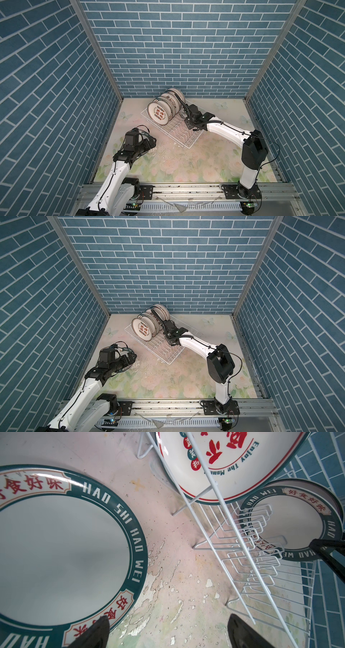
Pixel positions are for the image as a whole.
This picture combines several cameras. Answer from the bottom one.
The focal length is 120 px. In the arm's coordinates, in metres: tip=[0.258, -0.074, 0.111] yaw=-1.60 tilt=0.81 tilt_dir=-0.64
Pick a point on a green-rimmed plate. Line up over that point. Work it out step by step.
Green-rimmed plate: pixel (61, 547)
Spot straight below the gripper: (136, 601)
Offset right in the picture ≈ -0.087 m
Offset up in the picture ≈ 0.063 m
Picture right, in the arm's axes = (cos(yaw), sin(yaw)) = (cos(-1.60), sin(-1.60)) = (-0.029, -1.000)
Picture up, in the arm's axes = (-sin(yaw), cos(yaw)) = (1.000, -0.029)
Move = offset right × picture right + offset up × picture up = -0.087 × (-0.029, -1.000) + 0.063 × (1.000, -0.029) = (0.066, 0.085) m
Goal = tip + move = (0.258, -0.074) + (0.066, 0.085) = (0.324, 0.011) m
Distance to move = √(0.066² + 0.085²) = 0.108 m
Already lined up (within 0.02 m)? 0.108 ≥ 0.02, so no
